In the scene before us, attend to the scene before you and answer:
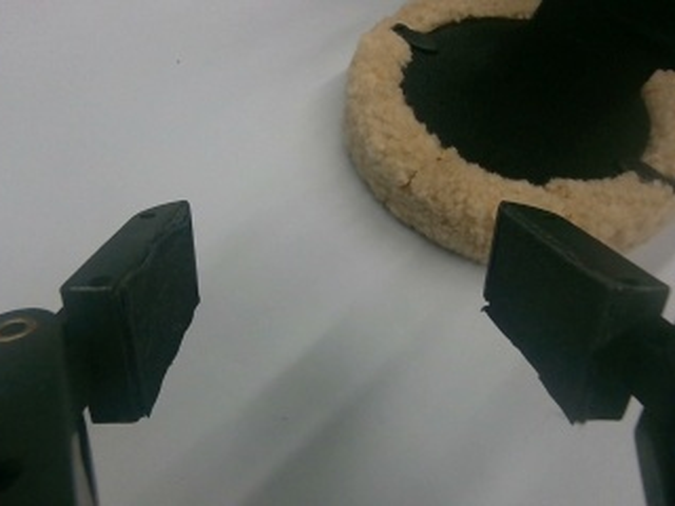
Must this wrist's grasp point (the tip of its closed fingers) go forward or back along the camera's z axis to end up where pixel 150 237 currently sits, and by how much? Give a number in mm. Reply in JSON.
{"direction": "back", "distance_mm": 22}

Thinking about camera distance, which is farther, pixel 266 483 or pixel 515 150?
pixel 515 150

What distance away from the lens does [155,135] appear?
7.17 inches

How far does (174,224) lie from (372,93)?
0.10 metres

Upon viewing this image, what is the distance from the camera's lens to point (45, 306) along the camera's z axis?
14.2cm

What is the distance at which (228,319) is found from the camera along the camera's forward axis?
145 millimetres

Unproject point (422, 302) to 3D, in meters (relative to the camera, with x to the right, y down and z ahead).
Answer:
(0.028, 0.017, 0.155)

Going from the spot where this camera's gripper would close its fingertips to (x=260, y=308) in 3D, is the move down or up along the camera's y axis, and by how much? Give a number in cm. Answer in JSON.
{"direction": "down", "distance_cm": 2.3}

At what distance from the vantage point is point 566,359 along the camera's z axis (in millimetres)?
84

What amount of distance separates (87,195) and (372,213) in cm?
10.6

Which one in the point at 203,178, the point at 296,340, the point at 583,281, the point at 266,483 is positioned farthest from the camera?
the point at 203,178

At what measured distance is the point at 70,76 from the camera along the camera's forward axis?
19.6cm

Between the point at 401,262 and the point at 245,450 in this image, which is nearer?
the point at 245,450

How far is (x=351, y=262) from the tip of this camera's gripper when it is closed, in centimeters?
5.3

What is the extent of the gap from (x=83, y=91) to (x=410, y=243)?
0.15 m

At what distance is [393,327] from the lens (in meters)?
0.15

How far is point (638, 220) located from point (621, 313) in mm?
86

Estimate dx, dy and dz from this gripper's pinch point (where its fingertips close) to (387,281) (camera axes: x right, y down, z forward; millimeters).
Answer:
(17, 14, 50)

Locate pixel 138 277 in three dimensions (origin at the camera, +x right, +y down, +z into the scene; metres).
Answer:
(-0.034, 0.004, 0.076)

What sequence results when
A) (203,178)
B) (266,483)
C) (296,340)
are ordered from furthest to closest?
1. (203,178)
2. (296,340)
3. (266,483)

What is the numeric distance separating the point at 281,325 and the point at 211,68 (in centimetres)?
12.9

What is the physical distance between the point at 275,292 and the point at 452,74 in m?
0.11

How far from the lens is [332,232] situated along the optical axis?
6.52 inches

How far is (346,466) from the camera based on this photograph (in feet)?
0.41

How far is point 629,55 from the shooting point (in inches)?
7.39

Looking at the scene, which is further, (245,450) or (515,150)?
(515,150)

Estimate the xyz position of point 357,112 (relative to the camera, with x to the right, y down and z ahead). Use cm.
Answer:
(0.7, -5.1, 16.6)
